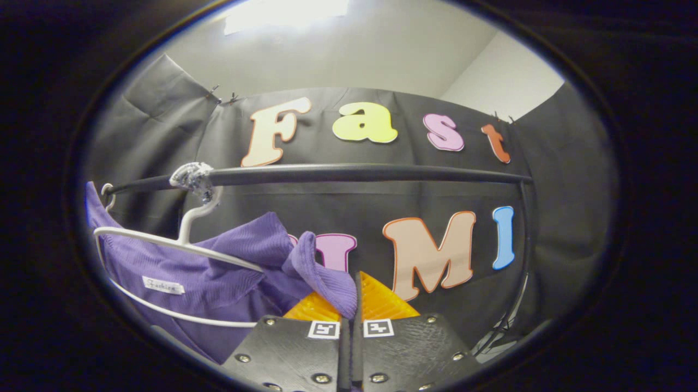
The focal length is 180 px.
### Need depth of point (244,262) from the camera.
About 0.136 metres.

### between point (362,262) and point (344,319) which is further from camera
Point (362,262).

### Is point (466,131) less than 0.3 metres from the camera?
No.

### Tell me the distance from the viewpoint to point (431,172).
About 0.175 metres.

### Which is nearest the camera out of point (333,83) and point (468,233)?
Point (468,233).

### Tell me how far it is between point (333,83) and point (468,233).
About 1.915 metres.

